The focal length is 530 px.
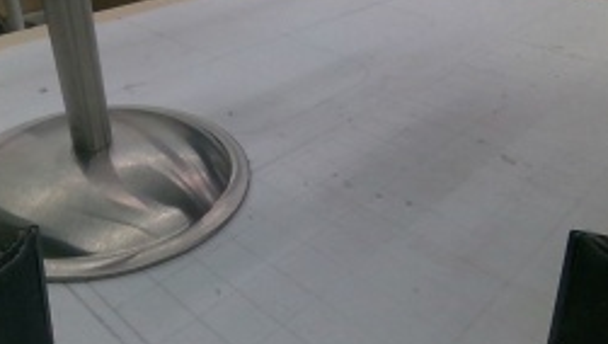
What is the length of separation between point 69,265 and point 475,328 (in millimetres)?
156

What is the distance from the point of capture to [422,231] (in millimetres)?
241

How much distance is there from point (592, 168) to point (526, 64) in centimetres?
15.9

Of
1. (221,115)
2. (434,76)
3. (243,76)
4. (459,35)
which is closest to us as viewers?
(221,115)

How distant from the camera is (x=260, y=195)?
254 mm

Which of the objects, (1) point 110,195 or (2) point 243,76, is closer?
(1) point 110,195

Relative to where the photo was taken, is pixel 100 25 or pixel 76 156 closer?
pixel 76 156

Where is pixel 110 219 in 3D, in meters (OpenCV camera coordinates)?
(-0.085, 0.021, 0.222)

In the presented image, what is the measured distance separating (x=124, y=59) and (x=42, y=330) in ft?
1.109

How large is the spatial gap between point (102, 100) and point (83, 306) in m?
0.105

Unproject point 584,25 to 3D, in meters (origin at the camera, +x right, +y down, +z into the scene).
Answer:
(0.263, -0.137, 0.541)

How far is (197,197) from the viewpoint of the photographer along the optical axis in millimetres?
242

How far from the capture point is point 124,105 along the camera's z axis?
0.313m

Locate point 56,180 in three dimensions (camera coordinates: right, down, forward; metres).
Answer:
(-0.117, 0.004, 0.239)

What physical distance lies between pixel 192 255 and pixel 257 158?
8.5 cm

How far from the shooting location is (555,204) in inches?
10.66

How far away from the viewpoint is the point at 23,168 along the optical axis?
24.7 centimetres

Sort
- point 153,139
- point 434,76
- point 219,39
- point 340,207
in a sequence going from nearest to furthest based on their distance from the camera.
point 340,207, point 153,139, point 434,76, point 219,39

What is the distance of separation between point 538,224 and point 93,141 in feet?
0.708

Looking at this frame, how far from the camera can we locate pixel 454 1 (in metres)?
0.586

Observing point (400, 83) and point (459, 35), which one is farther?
point (459, 35)

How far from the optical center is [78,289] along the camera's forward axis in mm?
190

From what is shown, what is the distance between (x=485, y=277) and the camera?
0.218 metres
